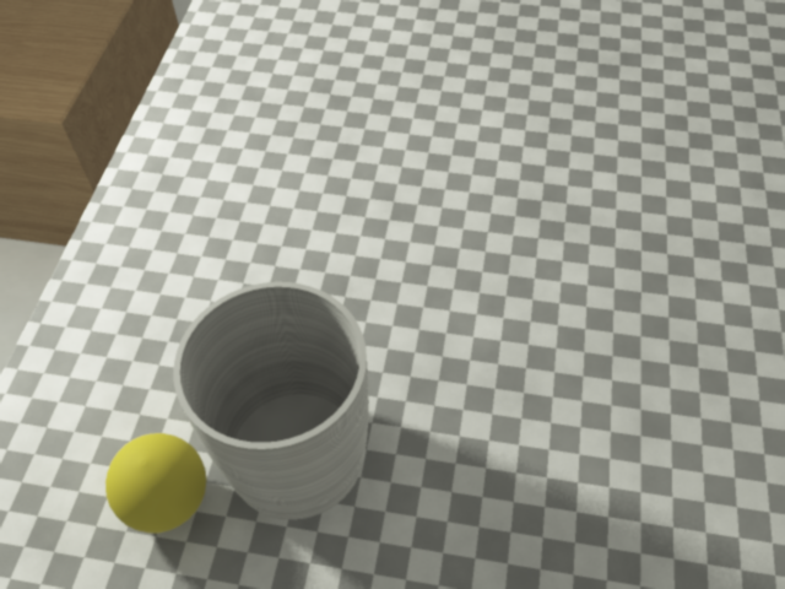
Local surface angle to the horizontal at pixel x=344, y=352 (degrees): 88 deg
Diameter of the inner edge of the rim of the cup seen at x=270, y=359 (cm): 9.3cm
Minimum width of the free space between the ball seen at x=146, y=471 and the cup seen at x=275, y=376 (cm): 0.7cm
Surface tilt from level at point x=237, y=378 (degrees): 86 deg
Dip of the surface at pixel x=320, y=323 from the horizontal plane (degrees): 89 deg
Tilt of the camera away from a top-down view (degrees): 35 deg
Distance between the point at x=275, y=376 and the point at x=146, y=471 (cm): 10.2cm
